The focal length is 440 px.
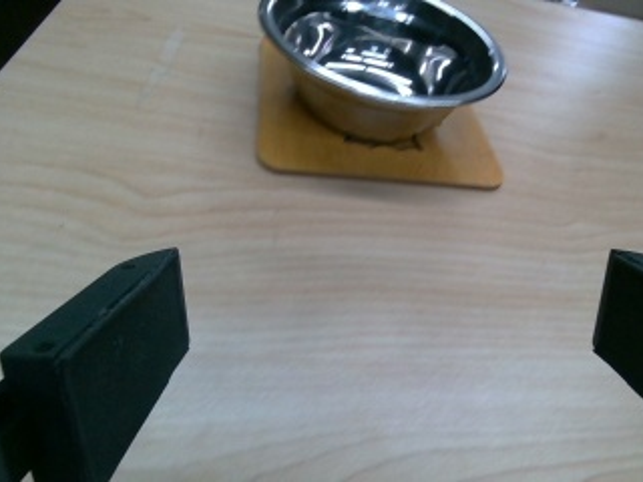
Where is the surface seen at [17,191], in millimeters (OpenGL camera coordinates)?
(-129, 21, -194)

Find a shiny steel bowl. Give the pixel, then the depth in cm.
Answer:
(382,61), 28.5 cm

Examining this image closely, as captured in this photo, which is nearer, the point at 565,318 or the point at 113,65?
the point at 565,318

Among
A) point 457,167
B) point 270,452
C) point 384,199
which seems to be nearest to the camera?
point 270,452

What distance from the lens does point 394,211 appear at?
0.719 ft

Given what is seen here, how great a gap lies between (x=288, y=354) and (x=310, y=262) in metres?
0.044

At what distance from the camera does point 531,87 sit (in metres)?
0.327

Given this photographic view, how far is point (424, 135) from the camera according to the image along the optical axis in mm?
258

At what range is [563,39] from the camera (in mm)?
400

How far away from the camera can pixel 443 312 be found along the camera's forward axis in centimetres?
18.6

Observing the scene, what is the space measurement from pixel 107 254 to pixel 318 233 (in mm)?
88

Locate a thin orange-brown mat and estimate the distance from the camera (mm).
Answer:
(449, 159), 248 mm

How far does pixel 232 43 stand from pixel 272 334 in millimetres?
216

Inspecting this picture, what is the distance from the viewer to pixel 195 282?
179 millimetres

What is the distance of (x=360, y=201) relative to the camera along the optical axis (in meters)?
0.220

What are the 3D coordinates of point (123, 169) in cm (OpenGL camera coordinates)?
(-9.2, 3.3, -21.1)

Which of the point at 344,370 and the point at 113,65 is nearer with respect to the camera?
the point at 344,370

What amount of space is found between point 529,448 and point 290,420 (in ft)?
0.289

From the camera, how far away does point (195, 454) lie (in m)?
0.140
